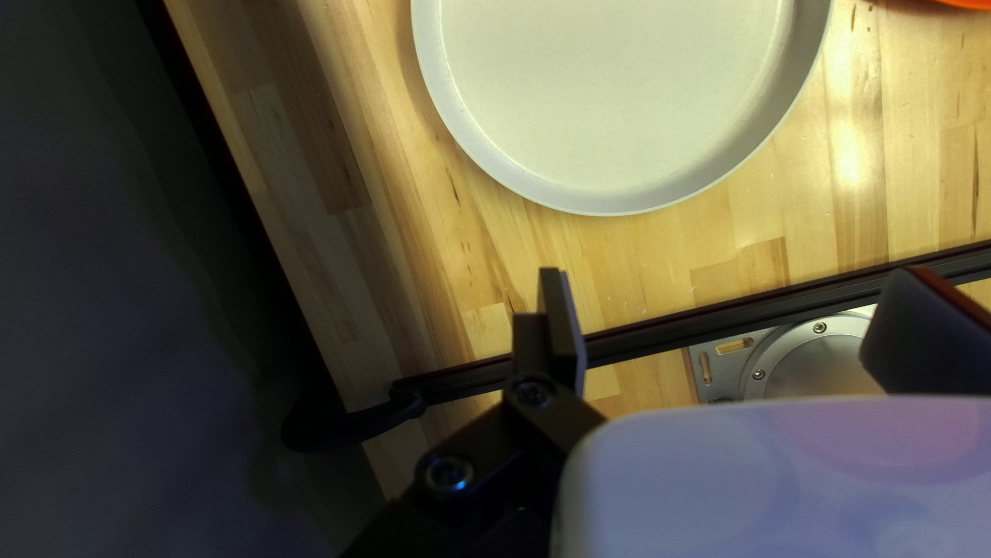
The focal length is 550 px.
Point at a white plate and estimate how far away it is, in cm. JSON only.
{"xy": [610, 99], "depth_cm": 36.2}
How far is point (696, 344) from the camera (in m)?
0.423
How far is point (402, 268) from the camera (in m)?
0.413
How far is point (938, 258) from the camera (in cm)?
39.6
